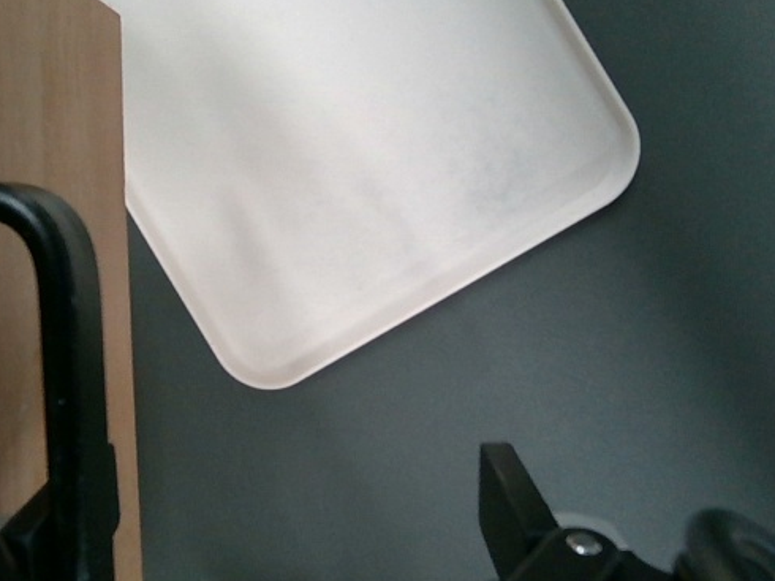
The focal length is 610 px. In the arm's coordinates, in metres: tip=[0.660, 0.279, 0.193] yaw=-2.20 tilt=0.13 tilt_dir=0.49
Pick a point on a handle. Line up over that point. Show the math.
Handle: at (73, 339)
Where the gripper would land: (357, 309)
Error right in the picture: about -0.030 m
Error up in the picture: about 0.040 m, ignoring height (the point only appears below the landing spot because of the viewpoint)
Picture right, in the arm's axes = (cos(yaw), sin(yaw)) = (cos(-2.20), sin(-2.20)) = (-0.589, -0.808)
Picture up, in the arm's axes = (-sin(yaw), cos(yaw)) = (0.808, -0.589)
Move = error right * picture right + error up * picture up = -0.030 * (-0.589, -0.808) + 0.040 * (0.808, -0.589) = (0.050, 0.001) m
Goal = tip + move = (0.660, 0.279) + (0.050, 0.001) = (0.710, 0.280) m
Distance to move = sqrt(0.050^2 + 0.001^2) = 0.050 m
Lined up to begin with (within 0.02 m)? 0.050 >= 0.02, so no
